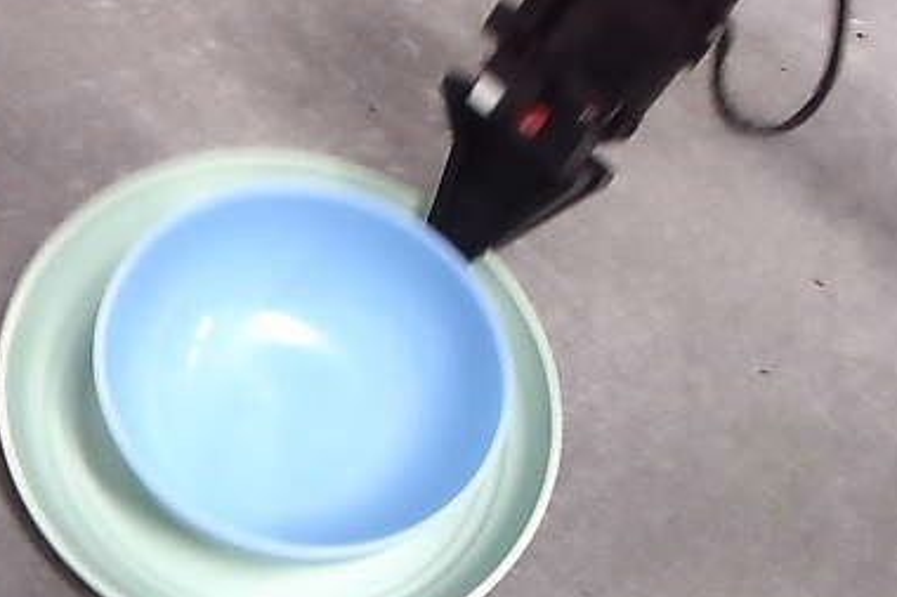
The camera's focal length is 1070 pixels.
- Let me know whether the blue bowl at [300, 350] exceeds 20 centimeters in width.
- no
